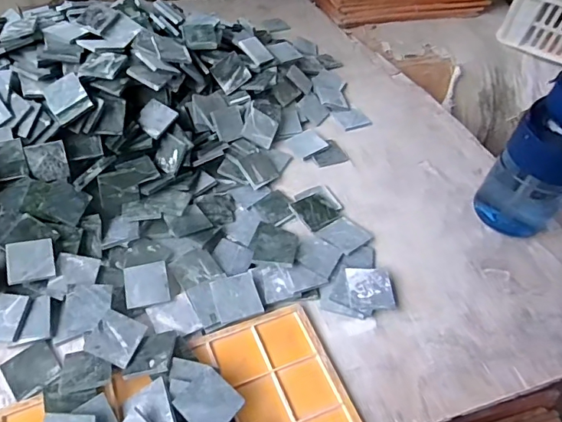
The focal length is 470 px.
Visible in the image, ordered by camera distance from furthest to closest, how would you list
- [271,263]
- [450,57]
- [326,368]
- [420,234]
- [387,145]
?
[450,57] > [387,145] > [420,234] > [271,263] > [326,368]

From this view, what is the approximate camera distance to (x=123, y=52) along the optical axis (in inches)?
23.94

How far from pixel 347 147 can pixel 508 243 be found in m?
0.242

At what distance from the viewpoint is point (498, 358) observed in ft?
1.740

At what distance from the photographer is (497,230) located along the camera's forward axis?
2.109 feet

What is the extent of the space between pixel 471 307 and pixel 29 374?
48.2cm

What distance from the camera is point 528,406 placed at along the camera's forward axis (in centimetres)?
65.3

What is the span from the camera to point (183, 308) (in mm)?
513

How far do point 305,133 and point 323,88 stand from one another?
0.112 m

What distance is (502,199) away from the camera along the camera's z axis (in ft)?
2.108

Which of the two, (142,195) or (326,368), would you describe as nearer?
(326,368)

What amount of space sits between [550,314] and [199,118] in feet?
1.582

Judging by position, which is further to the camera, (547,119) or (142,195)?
(142,195)

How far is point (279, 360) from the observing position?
1.616 feet

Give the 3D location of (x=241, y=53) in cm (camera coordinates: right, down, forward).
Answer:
(-6.2, -24.2, 69.8)

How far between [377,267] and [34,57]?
0.515 m

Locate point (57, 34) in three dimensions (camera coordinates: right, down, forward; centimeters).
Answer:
(-30.6, -24.1, 59.0)

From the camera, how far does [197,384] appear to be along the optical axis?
44.2 cm

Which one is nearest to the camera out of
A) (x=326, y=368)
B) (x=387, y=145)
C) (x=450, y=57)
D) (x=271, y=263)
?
(x=326, y=368)

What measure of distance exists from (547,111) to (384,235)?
218mm

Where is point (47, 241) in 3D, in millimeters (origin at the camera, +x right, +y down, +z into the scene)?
(-272, 36, 515)

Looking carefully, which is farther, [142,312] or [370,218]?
[370,218]

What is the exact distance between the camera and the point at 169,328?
499mm
